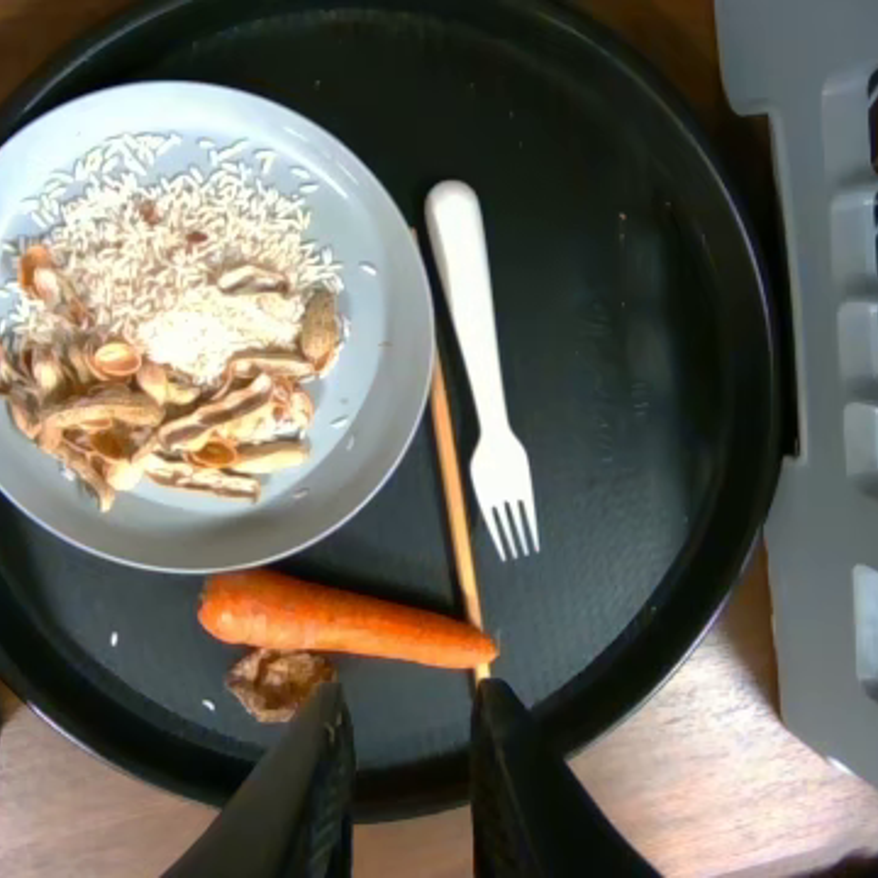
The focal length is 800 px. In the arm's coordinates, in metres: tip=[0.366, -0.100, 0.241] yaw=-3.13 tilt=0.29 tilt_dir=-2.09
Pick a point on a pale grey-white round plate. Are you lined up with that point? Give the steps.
Pale grey-white round plate: pixel (176, 532)
Spot straight below the gripper: (329, 401)
Gap right in the image: about -0.064 m
Gap up in the image: about -0.053 m
Image right, in the arm's axes = (cos(yaw), sin(yaw)) = (cos(-3.13), sin(-3.13)) = (-1.000, -0.012)
Image up, in the arm's axes = (-sin(yaw), cos(yaw)) = (0.012, -1.000)
Move = gap right * image right + gap up * image up = -0.064 * (-1.000, -0.012) + (-0.053) * (0.012, -1.000) = (0.063, 0.054) m
Goal = tip + move = (0.366, -0.100) + (0.063, 0.054) = (0.429, -0.046) m
Length of the move = sqrt(0.063^2 + 0.054^2) = 0.083 m
Lined up (within 0.02 m)? 0.083 >= 0.02, so no
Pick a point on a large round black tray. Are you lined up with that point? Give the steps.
Large round black tray: pixel (484, 93)
Spot straight below the gripper: (329, 401)
Gap right in the image: about 0.061 m
Gap up in the image: about 0.123 m
Image right, in the arm's axes = (cos(yaw), sin(yaw)) = (cos(-3.13), sin(-3.13)) = (-1.000, -0.012)
Image up, in the arm's axes = (-sin(yaw), cos(yaw)) = (0.012, -1.000)
Move = gap right * image right + gap up * image up = 0.061 * (-1.000, -0.012) + 0.123 * (0.012, -1.000) = (-0.060, -0.124) m
Goal = tip + move = (0.366, -0.100) + (-0.060, -0.124) = (0.306, -0.224) m
Length of the move = sqrt((-0.060)^2 + (-0.124)^2) = 0.138 m
Lined up (within 0.02 m)? 0.138 >= 0.02, so no
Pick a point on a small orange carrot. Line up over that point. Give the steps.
Small orange carrot: pixel (274, 610)
Spot straight below the gripper: (329, 401)
Gap right in the image: about -0.024 m
Gap up in the image: about -0.082 m
Image right, in the arm's axes = (cos(yaw), sin(yaw)) = (cos(-3.13), sin(-3.13)) = (-1.000, -0.012)
Image up, in the arm's axes = (-sin(yaw), cos(yaw)) = (0.012, -1.000)
Move = gap right * image right + gap up * image up = -0.024 * (-1.000, -0.012) + (-0.082) * (0.012, -1.000) = (0.023, 0.082) m
Goal = tip + move = (0.366, -0.100) + (0.023, 0.082) = (0.389, -0.018) m
Length of the move = sqrt(0.023^2 + 0.082^2) = 0.085 m
Lined up before the move (within 0.02 m)? 0.085 >= 0.02, so no
